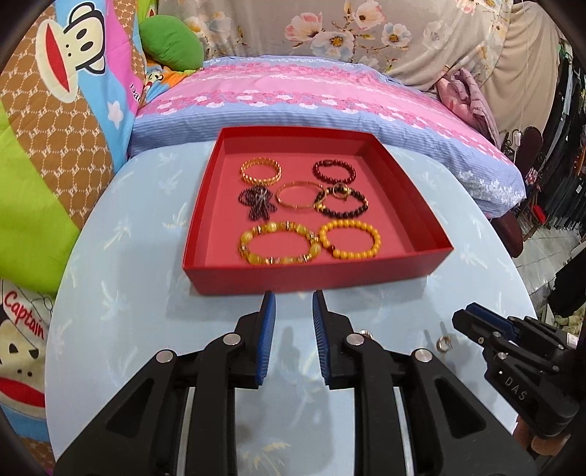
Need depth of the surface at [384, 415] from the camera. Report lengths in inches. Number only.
1.7
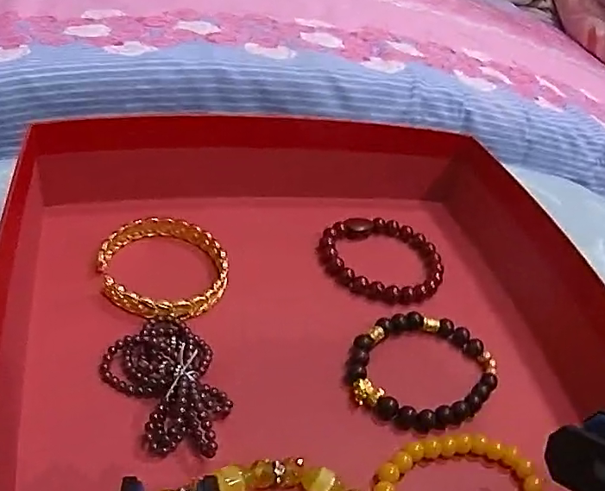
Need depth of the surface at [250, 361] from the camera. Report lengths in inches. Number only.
7.8
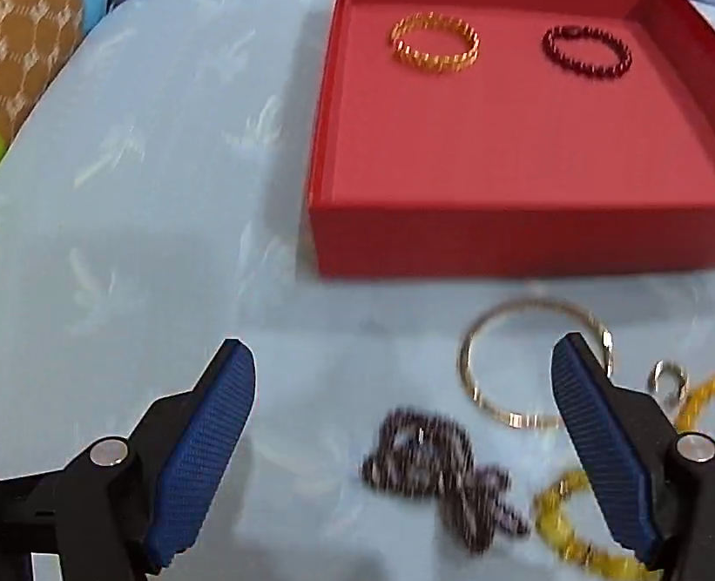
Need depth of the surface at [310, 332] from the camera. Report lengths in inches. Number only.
8.3
